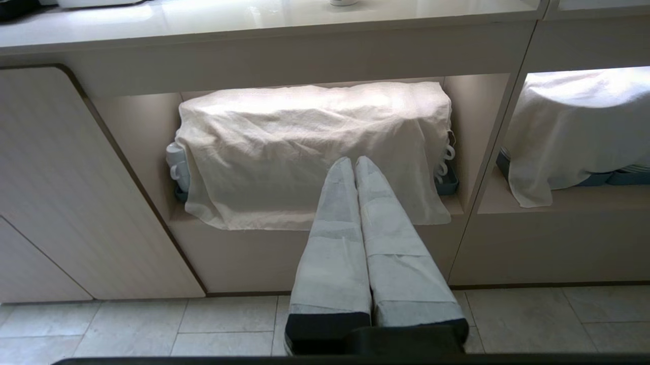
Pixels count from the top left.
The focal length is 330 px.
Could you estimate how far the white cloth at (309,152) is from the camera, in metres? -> 0.85m
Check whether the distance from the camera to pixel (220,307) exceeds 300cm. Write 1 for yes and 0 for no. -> 0
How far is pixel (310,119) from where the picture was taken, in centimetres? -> 88cm
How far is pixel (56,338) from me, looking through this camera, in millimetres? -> 1110mm
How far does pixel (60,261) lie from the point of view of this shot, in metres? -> 1.00m
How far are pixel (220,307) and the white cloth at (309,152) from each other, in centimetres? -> 67cm
